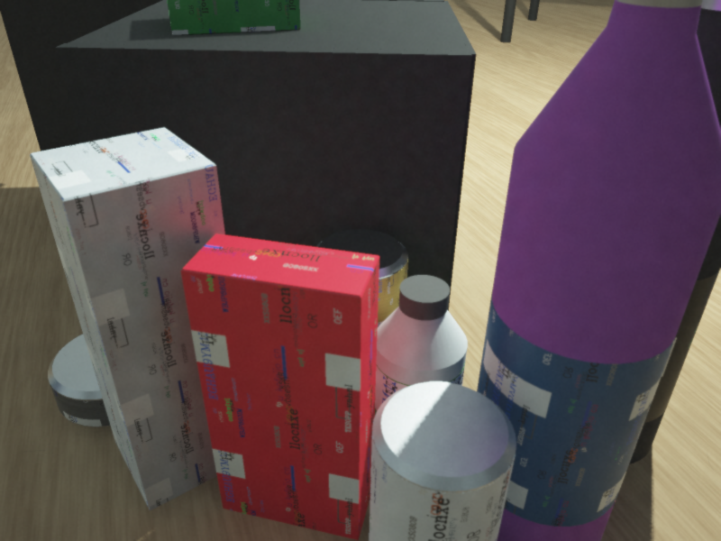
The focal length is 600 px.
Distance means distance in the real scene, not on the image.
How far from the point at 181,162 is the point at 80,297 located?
0.306ft

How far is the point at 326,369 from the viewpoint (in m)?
0.291

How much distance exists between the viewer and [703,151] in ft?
0.731

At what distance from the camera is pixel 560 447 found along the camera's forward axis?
0.292m

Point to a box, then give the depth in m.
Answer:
(287,377), 0.301 m

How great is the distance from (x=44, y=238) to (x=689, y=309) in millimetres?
636

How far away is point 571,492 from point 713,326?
1.054 ft

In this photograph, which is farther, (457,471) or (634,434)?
(634,434)

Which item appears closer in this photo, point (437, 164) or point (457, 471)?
point (457, 471)

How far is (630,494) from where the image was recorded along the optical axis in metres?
0.388

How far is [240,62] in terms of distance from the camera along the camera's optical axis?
0.381 m

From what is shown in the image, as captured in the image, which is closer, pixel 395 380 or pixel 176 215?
pixel 176 215

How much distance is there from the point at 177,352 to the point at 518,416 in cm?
18.6

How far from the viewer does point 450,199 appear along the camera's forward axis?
16.74 inches

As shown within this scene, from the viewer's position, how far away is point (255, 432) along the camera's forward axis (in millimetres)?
329

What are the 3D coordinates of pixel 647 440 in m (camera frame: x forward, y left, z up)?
(0.401, -0.193, -0.114)

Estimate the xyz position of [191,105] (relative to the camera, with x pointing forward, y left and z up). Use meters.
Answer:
(0.397, 0.113, 0.110)

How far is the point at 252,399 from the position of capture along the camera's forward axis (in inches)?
12.43
